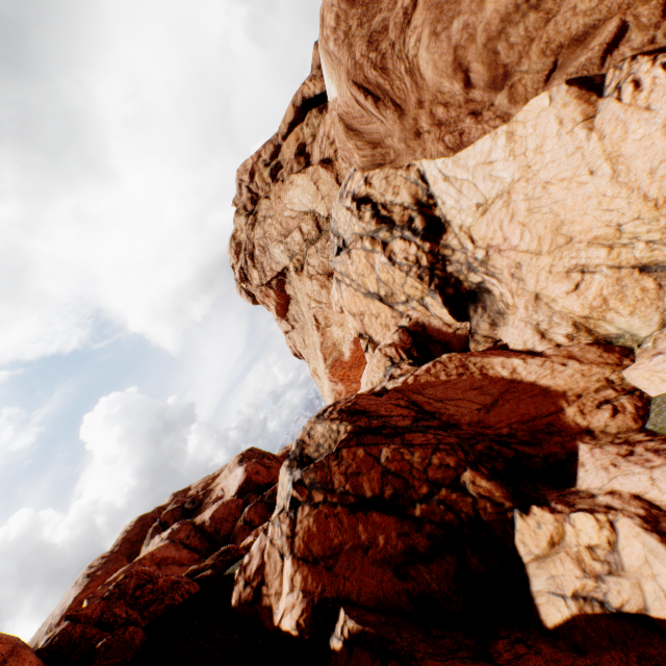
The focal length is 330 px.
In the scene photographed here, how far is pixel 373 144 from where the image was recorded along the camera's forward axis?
46.1ft

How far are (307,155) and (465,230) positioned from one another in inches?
945

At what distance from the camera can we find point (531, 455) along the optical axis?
7207 mm

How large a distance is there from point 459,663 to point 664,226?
354 inches

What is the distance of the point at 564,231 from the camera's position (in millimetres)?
8992

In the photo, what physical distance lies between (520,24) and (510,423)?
1006 centimetres

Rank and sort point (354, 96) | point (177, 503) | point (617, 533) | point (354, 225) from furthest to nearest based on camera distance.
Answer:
point (177, 503), point (354, 225), point (354, 96), point (617, 533)

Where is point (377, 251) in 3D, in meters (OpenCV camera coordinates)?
(1.98, -3.65, 14.90)

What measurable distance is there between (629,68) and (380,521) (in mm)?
11704

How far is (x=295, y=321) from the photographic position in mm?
35594

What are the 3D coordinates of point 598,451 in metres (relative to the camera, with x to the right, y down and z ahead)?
(4.92, 2.19, 6.17)

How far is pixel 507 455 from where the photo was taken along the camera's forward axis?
24.1 ft

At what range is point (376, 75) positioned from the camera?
11664 millimetres

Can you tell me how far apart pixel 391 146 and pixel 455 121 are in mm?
3158

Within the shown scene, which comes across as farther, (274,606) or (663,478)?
(274,606)

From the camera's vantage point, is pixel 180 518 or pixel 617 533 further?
pixel 180 518

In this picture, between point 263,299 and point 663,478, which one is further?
point 263,299

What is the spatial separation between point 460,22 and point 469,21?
0.27 metres

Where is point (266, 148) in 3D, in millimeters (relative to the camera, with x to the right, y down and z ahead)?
(-6914, -19327, 34844)

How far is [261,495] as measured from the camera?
1742 inches

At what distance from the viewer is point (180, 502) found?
176 feet

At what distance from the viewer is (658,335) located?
23.4ft

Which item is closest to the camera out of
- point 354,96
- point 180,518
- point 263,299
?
point 354,96
